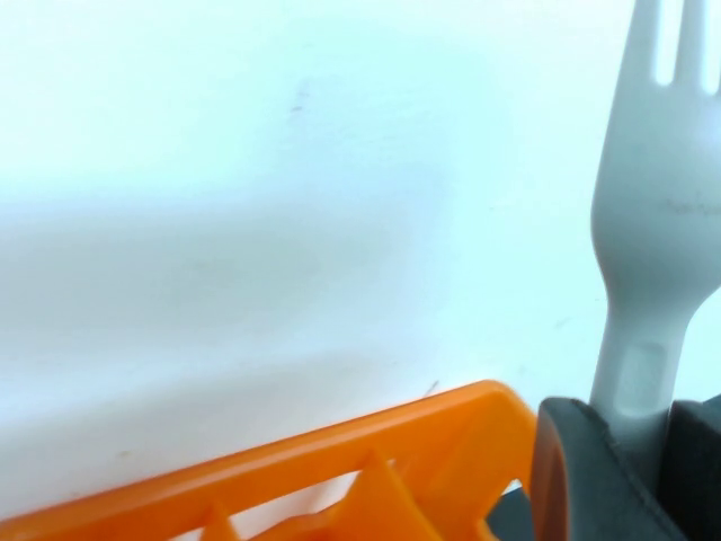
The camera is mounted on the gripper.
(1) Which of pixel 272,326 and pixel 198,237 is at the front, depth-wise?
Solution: pixel 198,237
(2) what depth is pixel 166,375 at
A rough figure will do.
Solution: 19 cm
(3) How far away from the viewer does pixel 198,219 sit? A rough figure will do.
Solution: 16 cm
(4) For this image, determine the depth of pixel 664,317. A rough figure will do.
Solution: 10 cm
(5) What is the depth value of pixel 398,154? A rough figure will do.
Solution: 18 cm
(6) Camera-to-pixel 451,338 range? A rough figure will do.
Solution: 26 cm
